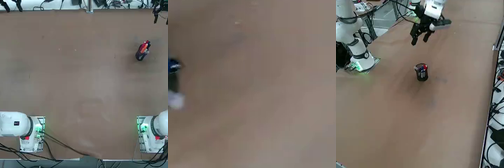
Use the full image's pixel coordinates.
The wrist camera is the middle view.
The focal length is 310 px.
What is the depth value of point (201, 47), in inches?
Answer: 18.2 in
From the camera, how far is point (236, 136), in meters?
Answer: 0.557 m
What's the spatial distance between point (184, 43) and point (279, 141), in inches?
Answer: 10.6 in
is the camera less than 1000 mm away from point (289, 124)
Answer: yes
